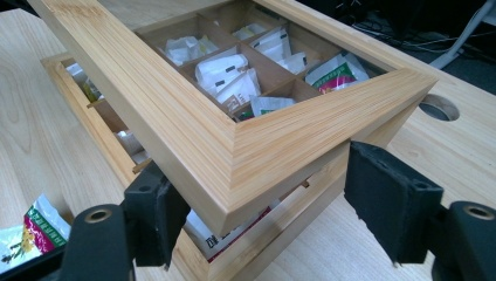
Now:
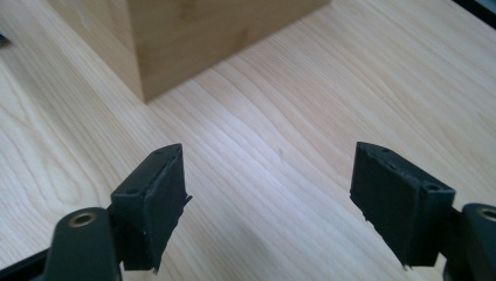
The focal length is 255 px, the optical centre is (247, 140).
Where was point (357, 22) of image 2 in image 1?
[419, 167]
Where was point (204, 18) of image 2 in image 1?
[267, 253]
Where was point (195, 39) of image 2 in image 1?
[259, 265]
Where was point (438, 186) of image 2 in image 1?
on the gripper
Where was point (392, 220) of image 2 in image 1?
on the gripper
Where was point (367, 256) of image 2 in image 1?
out of view
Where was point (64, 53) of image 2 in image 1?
hidden
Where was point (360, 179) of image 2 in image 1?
on the gripper
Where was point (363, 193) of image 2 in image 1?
on the gripper
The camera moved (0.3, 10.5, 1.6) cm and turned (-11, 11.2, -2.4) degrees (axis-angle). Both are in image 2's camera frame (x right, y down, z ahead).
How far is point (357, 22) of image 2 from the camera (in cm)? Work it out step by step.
In image 1: (419, 167)
Lens distortion: small
With the camera's turn undone = (419, 167) rotated by (11, -11.2, 2.4) degrees = (354, 123)
Parallax in y = 123 - 22 = 101 px
Pixels from centre = 123 - 140 = -17 px
Depth = (focal length * move down - pixels from centre * move ahead) / parallax = (255 * 10.5 - (-17) * 1.6) / 101 = (2677.5 - (-27.2)) / 101 = 2704.7 / 101 = 26.8 cm
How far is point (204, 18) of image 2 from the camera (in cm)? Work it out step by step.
In image 1: (267, 253)
Lens distortion: small
With the camera's turn undone = (267, 253) rotated by (11, -11.2, 2.4) degrees = (214, 198)
Parallax in y = 198 - 18 = 180 px
Pixels from centre = 198 - 140 = 58 px
Depth = (focal length * move down - pixels from centre * move ahead) / parallax = (255 * 10.5 - 58 * 1.6) / 180 = (2677.5 - 92.8) / 180 = 2584.7 / 180 = 14.4 cm
